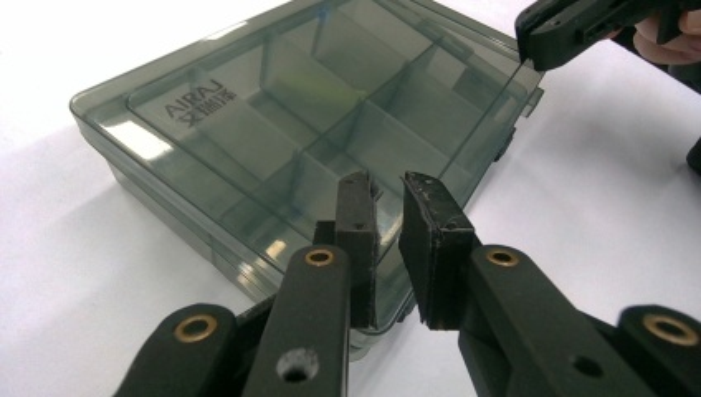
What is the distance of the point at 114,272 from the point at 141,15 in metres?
0.17

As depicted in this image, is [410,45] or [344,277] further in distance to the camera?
[410,45]

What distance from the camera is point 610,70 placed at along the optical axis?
1.187ft

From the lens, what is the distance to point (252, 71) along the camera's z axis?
19.8cm

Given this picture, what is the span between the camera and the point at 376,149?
18.9 centimetres

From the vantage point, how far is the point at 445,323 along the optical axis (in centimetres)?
8.3

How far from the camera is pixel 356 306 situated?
0.08 m

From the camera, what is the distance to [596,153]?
0.919ft

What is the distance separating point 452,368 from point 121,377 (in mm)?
132

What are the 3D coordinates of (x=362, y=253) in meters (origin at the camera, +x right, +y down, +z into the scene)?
(0.003, 0.012, 0.078)

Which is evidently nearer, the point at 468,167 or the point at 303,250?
the point at 303,250

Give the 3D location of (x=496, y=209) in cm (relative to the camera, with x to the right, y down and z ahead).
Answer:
(9.0, 0.6, 22.0)

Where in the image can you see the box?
(273,116)

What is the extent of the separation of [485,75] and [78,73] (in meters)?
0.23

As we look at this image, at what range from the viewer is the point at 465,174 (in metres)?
0.17

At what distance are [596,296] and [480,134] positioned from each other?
119mm

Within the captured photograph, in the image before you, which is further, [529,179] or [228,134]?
[529,179]

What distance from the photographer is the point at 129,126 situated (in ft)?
0.45
